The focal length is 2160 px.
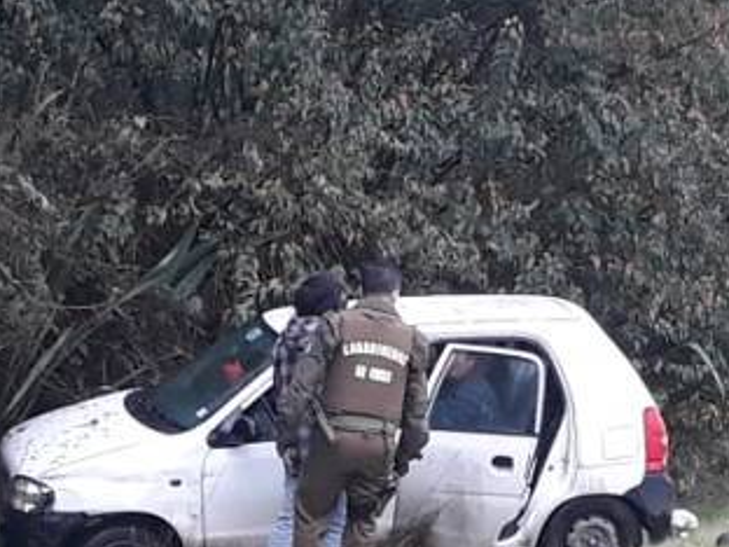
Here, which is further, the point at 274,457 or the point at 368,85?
the point at 368,85

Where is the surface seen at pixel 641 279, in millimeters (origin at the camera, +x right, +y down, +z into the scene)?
(1921, 40, 14953)

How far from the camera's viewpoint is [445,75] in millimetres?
14407

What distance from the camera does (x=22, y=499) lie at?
38.7ft

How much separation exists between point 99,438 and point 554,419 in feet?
8.26

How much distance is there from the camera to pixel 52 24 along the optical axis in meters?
13.0

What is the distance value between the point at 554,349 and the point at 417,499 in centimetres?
114

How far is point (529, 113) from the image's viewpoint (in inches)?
576

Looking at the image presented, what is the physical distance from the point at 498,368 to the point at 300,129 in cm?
231

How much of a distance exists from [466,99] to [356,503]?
4191 mm

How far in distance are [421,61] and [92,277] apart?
2.58m

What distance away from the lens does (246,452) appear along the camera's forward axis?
463 inches

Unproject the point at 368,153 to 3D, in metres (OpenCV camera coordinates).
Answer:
(0.02, -0.76, 13.70)

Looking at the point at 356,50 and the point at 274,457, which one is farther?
the point at 356,50

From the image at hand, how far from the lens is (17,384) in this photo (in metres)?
13.7

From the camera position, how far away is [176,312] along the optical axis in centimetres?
1379

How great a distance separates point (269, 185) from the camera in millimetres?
13320

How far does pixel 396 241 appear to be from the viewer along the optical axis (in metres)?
13.7

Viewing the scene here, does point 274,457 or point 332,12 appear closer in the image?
point 274,457

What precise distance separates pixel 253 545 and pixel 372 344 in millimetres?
1871

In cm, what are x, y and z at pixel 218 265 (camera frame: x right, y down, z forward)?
(-92, -5, 1375)
